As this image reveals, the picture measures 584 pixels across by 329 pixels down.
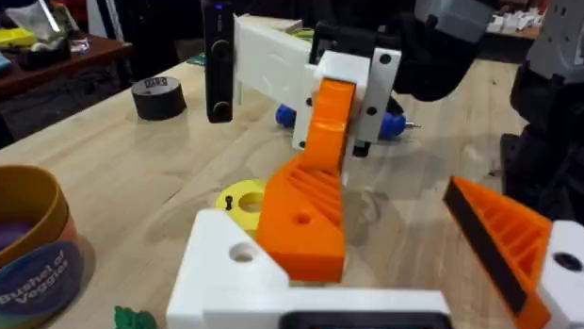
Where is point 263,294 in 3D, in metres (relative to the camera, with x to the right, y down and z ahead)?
(-0.008, 0.038, 0.101)

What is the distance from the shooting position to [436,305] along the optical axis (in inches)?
3.82

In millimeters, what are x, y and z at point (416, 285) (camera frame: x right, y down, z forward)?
(121, 117, 333)

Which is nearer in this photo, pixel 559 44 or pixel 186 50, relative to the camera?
pixel 559 44

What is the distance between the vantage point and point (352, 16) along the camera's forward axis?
32.7 centimetres

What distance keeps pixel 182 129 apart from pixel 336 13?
34.8 cm

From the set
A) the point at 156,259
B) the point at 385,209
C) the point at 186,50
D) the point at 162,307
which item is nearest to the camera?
the point at 162,307

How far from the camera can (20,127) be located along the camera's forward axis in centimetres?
252.3

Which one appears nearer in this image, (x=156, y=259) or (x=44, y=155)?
(x=156, y=259)

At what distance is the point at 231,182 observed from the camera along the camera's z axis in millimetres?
465

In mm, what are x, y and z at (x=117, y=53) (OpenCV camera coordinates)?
(-669, -425, 1308)

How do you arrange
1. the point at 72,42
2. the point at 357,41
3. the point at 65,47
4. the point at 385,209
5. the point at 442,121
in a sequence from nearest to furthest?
the point at 357,41 → the point at 385,209 → the point at 442,121 → the point at 65,47 → the point at 72,42

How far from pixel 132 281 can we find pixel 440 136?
0.48 meters

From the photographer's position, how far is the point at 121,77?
9.422 feet

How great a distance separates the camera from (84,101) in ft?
9.48

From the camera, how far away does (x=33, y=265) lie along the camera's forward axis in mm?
262

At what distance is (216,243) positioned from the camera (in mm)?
134

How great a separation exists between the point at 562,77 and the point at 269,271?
37.0 cm

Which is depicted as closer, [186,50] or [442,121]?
[442,121]

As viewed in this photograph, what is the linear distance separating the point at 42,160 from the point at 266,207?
498 mm

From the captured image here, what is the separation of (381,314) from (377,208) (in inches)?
13.22

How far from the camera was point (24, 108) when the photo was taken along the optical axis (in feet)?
9.09

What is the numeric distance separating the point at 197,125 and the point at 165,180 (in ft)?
0.51
